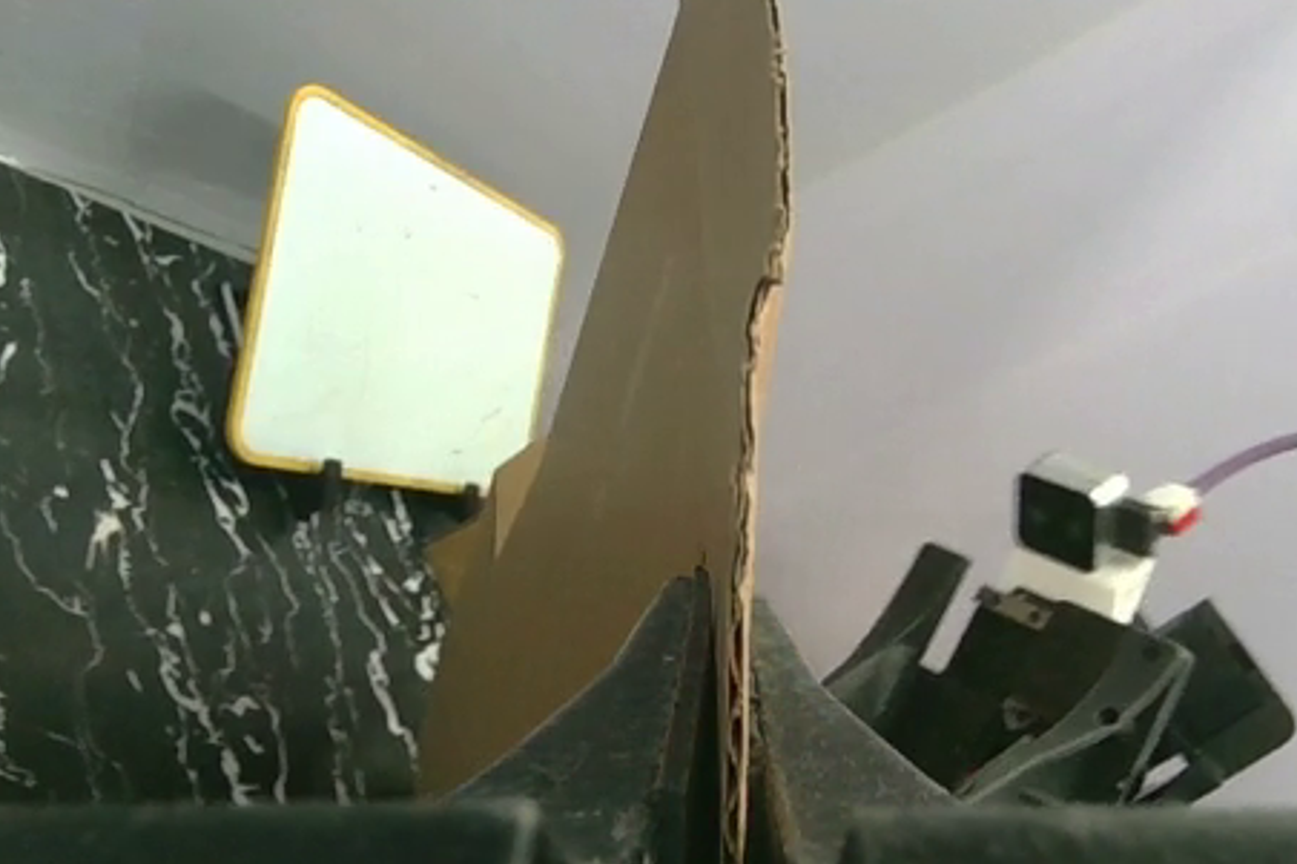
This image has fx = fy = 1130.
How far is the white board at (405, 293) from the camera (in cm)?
71.2
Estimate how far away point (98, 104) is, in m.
0.61
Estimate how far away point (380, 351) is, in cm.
69.2
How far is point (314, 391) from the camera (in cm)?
64.5
